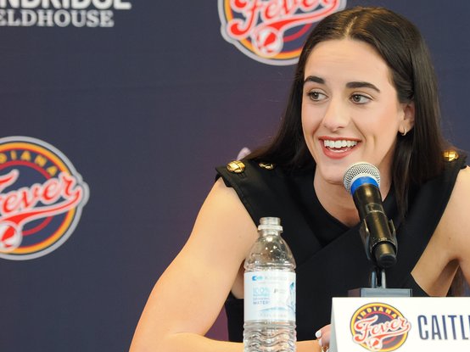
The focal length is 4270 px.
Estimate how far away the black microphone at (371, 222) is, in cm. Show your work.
Opposite edges: (357, 163), (385, 269)
Real span across the line of sight ≈ 13.0 cm
Span in pixels = √((385 − 357)² + (269 − 163)²) = 110 px
Distance from the camera = focal length × real span / span in pixels = 4270 × 13.0 / 110 = 504.6 cm
